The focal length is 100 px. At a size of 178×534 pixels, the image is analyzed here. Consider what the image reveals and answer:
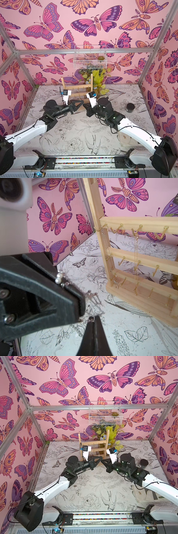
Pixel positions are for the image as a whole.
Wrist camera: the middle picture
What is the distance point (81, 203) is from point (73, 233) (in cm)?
19.9

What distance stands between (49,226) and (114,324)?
0.59 meters

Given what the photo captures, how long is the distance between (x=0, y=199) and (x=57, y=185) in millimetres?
628

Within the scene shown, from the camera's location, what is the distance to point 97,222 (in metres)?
0.24

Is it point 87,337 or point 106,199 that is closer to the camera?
point 87,337

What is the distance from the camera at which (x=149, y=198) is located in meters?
0.42

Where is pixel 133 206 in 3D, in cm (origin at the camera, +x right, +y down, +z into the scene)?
(22.6, -28.7, 49.5)

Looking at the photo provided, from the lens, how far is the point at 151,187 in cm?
39.0

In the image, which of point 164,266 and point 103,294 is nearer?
point 164,266

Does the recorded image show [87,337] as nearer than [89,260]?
Yes

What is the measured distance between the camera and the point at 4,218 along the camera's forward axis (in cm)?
9.4

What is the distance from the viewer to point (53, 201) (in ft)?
1.92

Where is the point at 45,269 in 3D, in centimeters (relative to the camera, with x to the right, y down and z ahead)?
(-3.5, 0.2, 8.2)

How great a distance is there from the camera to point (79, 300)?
67 millimetres

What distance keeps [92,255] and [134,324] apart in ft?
1.26

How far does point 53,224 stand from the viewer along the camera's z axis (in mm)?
628

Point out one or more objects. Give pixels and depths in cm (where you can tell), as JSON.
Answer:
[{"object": "necklace", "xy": [58, 280]}, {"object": "desk", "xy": [154, 339], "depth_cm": 27.1}]

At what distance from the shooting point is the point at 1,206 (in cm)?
8.3
